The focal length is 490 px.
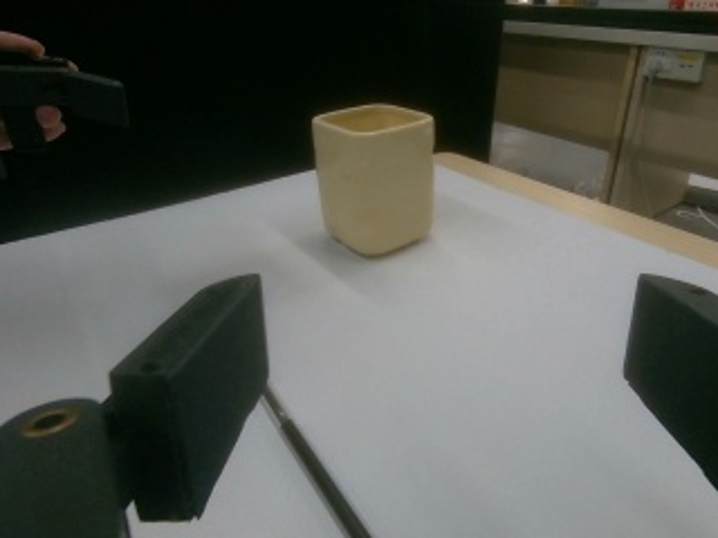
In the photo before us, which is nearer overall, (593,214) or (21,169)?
(593,214)

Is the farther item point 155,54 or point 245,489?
point 155,54

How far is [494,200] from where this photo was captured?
51.7 centimetres

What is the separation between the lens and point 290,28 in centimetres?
101.7

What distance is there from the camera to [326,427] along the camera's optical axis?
271 mm

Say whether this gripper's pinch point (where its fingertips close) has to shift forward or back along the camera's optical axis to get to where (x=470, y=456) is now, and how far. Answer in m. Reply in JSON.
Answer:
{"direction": "forward", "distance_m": 0.134}

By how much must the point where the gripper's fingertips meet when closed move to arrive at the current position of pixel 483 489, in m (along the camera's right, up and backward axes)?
(0.041, -0.099, -0.117)

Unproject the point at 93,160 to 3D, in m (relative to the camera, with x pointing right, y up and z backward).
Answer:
(-0.498, 0.205, -0.959)

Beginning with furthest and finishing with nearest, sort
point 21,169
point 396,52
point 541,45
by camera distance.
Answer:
point 541,45
point 396,52
point 21,169

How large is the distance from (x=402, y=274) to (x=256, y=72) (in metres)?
0.78

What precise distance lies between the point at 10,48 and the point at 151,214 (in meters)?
0.24

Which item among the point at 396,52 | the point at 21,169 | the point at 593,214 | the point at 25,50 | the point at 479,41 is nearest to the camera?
the point at 25,50

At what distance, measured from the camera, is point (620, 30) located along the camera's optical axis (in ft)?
4.82

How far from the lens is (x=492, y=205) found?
0.51 meters

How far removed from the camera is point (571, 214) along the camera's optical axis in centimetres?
52.4

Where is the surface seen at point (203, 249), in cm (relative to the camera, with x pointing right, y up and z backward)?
(-14.1, 1.7, -45.9)

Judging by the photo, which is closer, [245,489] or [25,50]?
[245,489]

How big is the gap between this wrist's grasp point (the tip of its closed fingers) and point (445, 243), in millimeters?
338

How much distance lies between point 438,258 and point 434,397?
162 millimetres

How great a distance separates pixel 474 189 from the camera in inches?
21.62

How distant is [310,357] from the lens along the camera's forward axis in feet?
1.05

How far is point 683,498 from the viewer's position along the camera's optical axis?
0.700 feet

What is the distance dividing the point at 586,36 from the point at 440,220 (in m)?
1.46

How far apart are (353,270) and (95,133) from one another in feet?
2.47

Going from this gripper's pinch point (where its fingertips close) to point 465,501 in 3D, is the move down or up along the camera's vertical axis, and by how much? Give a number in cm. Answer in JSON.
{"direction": "down", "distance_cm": 10.3}

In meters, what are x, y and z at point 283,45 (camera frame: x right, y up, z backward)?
(-0.154, 0.464, -1.025)

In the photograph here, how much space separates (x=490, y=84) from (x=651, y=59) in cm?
57.0
